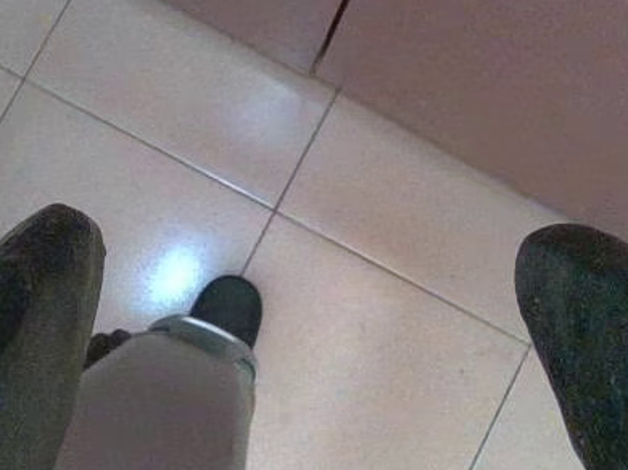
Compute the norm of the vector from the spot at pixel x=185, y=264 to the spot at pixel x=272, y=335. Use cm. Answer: Around 11 cm, point to point.
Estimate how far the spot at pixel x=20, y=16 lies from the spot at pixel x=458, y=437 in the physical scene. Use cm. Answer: Estimated: 61 cm.
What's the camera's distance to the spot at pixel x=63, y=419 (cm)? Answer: The camera is 8 cm from the spot at pixel x=63, y=419.
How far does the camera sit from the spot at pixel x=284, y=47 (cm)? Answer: It's roughly 59 cm from the lens.
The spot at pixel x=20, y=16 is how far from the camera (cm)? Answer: It's about 62 cm away.
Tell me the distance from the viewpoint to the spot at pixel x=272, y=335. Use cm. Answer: Looks like 66 cm.
